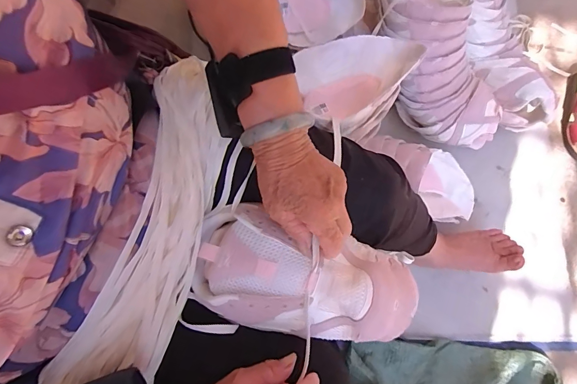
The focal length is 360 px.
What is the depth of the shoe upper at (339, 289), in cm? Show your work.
Edge pixels: (199, 250), (410, 323)
Physical span ≈ 22.3 cm
Span in pixels = √((410 − 199)² + (323 − 250)²) = 223 px
Distance = focal length × physical span ÷ span in pixels = 360 × 22.3 ÷ 223 = 36.0 cm
